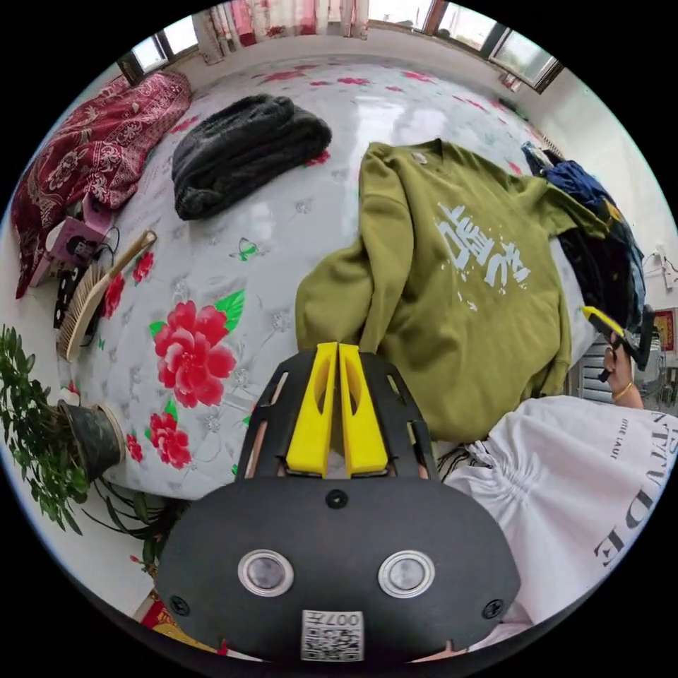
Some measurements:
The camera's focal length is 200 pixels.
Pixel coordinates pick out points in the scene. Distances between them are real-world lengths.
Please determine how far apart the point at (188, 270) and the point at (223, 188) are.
175 mm.
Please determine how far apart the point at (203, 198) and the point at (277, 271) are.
216 mm.
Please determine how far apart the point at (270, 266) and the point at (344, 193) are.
205 mm.
